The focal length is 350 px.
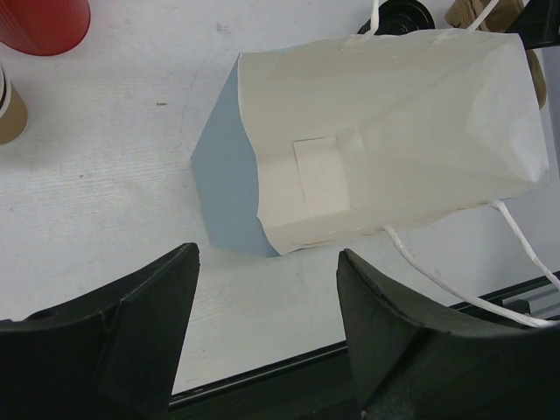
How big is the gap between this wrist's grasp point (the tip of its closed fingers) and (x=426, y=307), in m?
0.078

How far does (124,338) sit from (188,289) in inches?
2.13

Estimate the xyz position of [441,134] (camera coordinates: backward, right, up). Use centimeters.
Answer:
(-30.5, 14.5, 7.1)

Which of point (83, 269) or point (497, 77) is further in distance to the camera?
point (83, 269)

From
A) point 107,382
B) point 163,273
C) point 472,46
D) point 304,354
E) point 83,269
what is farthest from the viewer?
point 304,354

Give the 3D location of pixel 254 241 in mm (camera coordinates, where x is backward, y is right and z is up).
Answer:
(-209, -15, -16)

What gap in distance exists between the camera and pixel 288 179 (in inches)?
18.33

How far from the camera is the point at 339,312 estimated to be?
48.5cm

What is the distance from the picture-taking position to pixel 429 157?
325 millimetres

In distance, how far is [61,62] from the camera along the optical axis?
14.91 inches

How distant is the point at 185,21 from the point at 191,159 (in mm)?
176

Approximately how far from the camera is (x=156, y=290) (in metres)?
0.100

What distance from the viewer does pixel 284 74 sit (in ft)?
0.719

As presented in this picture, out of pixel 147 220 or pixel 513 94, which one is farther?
pixel 147 220

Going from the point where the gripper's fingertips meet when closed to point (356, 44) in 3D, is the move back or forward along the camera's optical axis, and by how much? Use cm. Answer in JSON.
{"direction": "forward", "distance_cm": 4.9}

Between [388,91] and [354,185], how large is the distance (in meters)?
0.198

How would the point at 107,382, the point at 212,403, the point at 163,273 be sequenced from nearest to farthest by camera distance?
1. the point at 107,382
2. the point at 163,273
3. the point at 212,403

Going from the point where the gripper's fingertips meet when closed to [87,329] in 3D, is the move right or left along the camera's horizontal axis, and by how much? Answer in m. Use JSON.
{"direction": "left", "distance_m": 0.032}

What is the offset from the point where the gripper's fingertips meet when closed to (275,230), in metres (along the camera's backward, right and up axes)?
(-0.302, 0.001, -0.005)

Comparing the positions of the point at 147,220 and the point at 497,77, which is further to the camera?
the point at 147,220

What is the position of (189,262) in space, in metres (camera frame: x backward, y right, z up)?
(-0.135, -0.035, -0.019)

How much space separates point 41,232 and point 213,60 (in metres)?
0.284

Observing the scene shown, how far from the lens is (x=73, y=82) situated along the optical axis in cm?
38.2

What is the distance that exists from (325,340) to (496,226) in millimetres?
370

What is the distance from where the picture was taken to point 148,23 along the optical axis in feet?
1.350

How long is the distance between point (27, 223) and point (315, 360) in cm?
38.5

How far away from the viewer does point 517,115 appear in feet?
0.818
